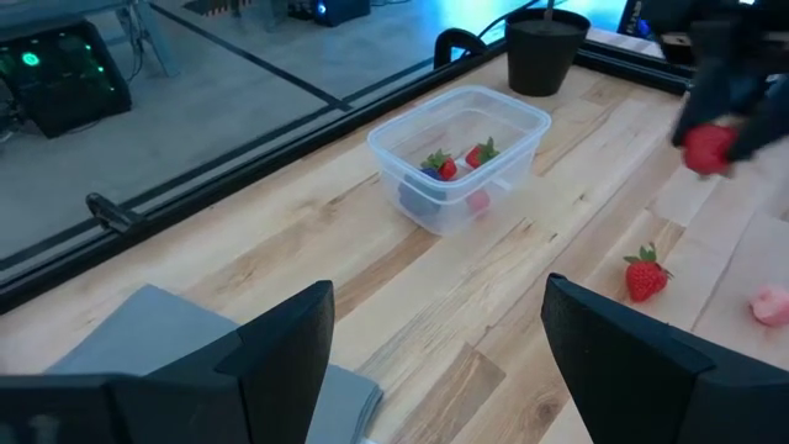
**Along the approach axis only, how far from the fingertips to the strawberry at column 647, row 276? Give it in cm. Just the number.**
21.1

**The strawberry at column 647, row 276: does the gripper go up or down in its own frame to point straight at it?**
down

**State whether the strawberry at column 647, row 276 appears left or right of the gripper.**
right

